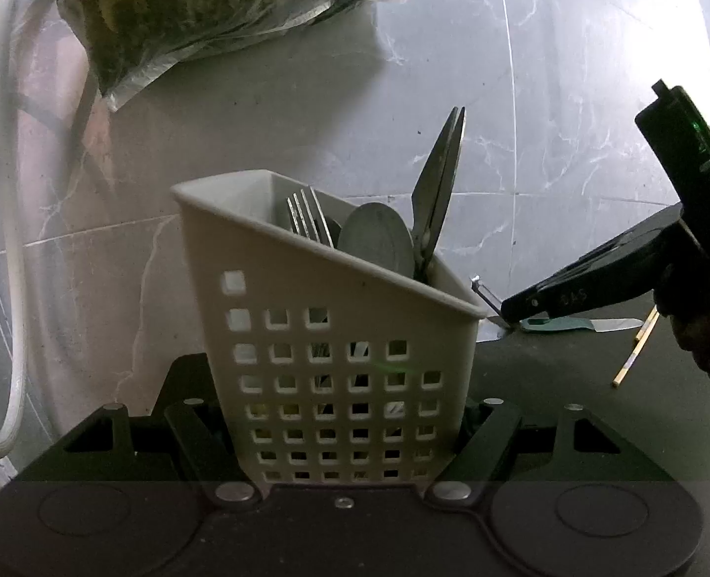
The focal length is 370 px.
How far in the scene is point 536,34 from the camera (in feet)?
1.041

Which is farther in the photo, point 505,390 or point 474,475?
point 505,390

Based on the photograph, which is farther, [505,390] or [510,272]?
[510,272]

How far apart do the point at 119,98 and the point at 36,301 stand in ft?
0.852

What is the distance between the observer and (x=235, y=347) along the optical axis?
0.296 ft

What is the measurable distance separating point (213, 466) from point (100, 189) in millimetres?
331

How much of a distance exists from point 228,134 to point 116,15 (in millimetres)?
166

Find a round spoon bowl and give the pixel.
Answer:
[374,246]

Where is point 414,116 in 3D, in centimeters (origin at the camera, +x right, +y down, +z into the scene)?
(5.7, -16.5, 32.5)

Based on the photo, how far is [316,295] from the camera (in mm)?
86

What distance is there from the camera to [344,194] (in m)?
0.337

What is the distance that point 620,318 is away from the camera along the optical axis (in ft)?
1.259

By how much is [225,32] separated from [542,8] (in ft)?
1.223

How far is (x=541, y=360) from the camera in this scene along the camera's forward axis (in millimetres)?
317

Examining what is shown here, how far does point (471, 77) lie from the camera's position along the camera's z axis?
0.322 meters

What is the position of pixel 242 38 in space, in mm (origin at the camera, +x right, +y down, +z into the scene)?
(-81, -182, 216)

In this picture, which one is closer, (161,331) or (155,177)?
(155,177)

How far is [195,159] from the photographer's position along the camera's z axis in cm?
29.6
